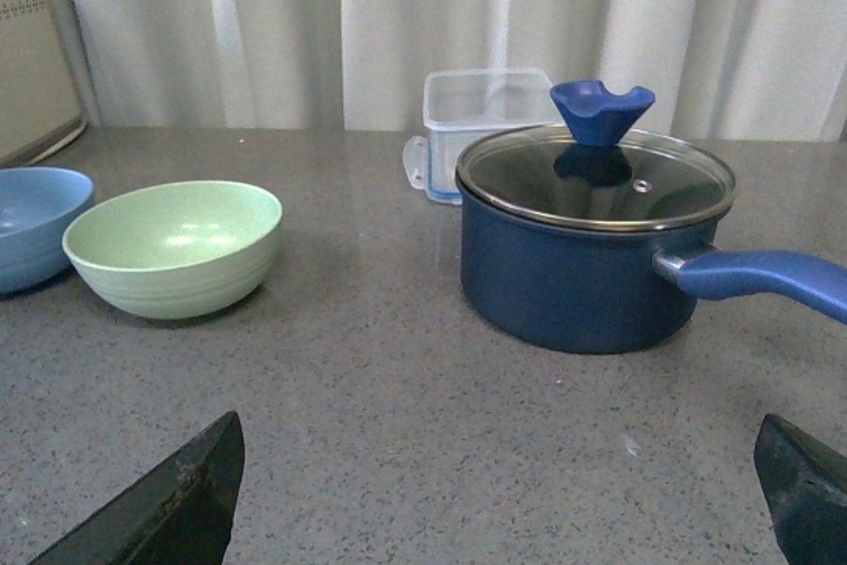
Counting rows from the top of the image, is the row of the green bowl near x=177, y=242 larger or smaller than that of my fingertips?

smaller

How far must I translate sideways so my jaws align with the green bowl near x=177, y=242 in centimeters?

left by 20.5 cm

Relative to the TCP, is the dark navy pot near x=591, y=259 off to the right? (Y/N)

Y

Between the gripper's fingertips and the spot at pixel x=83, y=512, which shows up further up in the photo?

the gripper's fingertips

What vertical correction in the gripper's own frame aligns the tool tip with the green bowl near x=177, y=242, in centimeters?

down by 13.3 cm

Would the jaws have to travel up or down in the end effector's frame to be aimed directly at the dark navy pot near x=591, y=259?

down

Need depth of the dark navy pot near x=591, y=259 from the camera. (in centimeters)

~33.8 cm

